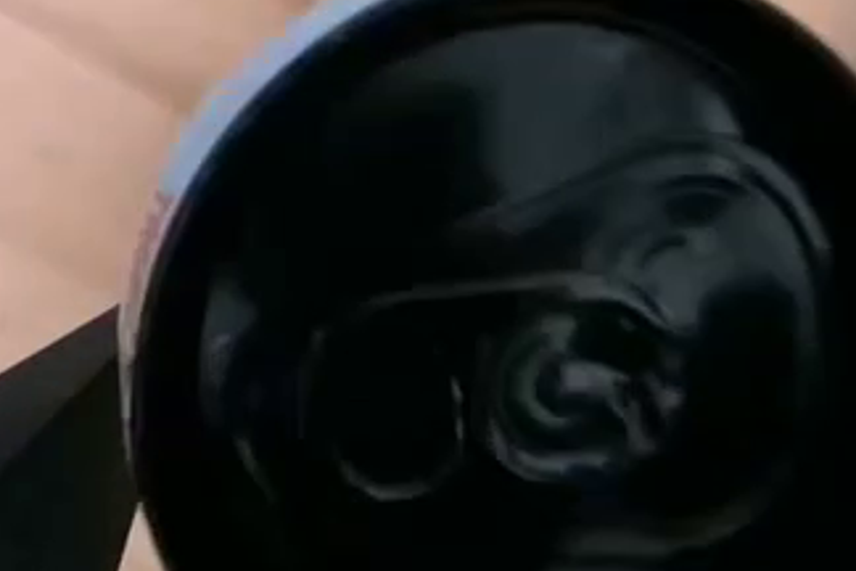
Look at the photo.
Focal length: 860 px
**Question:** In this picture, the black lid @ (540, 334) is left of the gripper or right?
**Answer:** right

